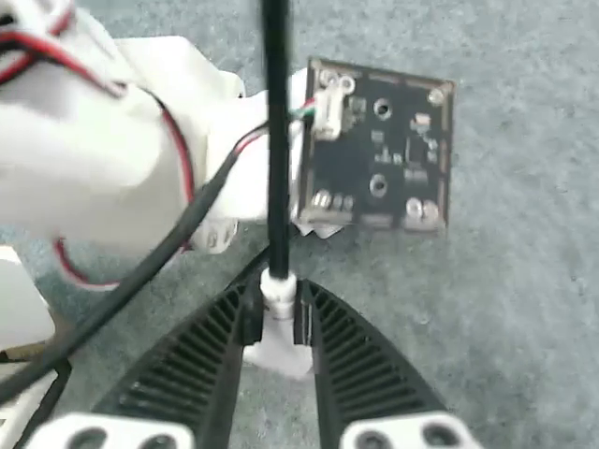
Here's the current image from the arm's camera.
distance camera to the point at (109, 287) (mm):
221
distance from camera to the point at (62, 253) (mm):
226
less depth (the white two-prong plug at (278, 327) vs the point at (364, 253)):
white two-prong plug at (278, 327)
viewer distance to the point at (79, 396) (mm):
213
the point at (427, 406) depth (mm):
84
